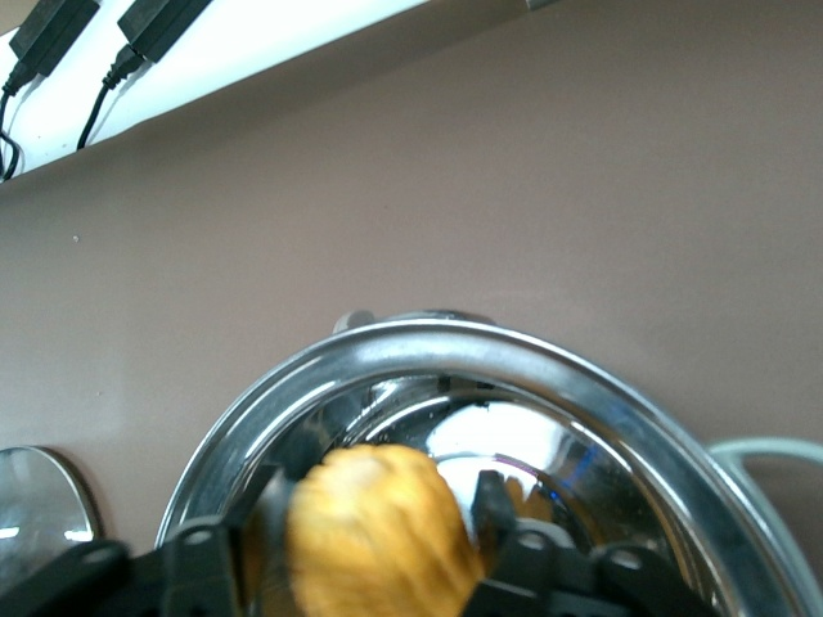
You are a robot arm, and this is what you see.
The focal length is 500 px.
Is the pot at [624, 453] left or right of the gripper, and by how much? right by 3.1 in
